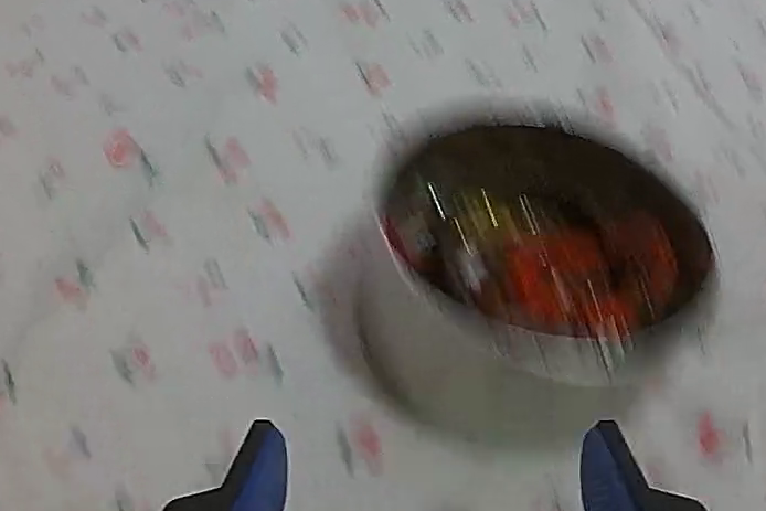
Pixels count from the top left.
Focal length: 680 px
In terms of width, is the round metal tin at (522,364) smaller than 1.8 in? no
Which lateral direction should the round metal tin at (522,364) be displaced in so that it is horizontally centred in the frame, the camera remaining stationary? left
